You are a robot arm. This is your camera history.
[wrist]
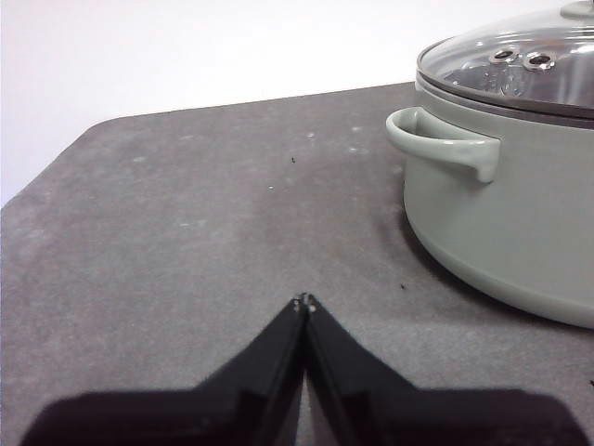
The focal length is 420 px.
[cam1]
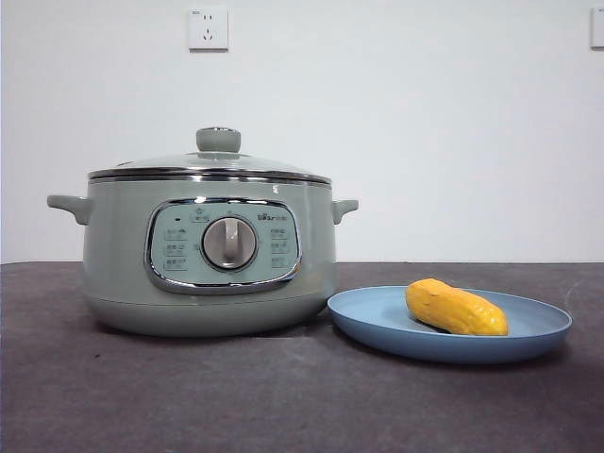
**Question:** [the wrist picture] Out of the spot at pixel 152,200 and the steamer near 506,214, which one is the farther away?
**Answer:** The spot at pixel 152,200.

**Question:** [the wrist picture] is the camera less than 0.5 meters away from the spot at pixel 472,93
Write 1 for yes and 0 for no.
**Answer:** 1

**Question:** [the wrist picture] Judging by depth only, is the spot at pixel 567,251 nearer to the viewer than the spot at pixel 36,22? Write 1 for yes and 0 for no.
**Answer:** 1

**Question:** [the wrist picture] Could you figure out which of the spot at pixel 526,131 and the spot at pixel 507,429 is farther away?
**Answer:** The spot at pixel 526,131.

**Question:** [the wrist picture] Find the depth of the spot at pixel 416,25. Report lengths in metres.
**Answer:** Approx. 0.720 meters.

